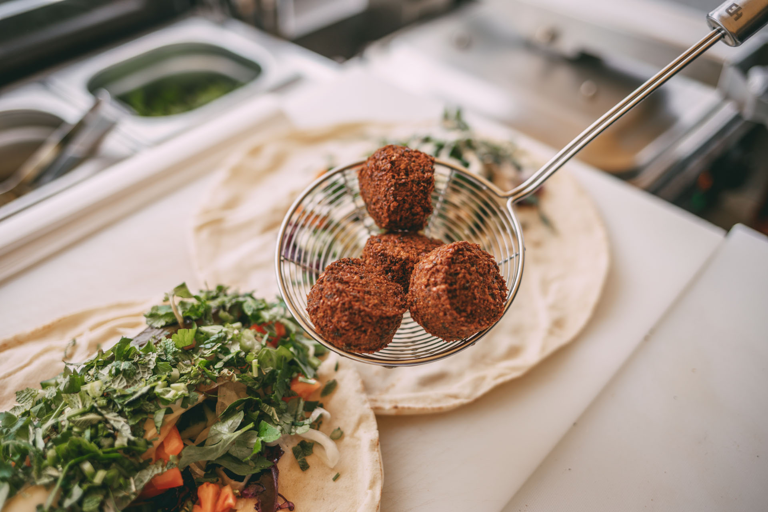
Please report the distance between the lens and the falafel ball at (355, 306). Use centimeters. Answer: 25.0
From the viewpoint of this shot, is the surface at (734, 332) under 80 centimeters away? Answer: yes
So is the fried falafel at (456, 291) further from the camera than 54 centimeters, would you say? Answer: no
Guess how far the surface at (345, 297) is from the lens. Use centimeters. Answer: 25.3
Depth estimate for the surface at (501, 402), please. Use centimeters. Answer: 31.1
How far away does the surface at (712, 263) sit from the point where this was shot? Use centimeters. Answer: 36.8
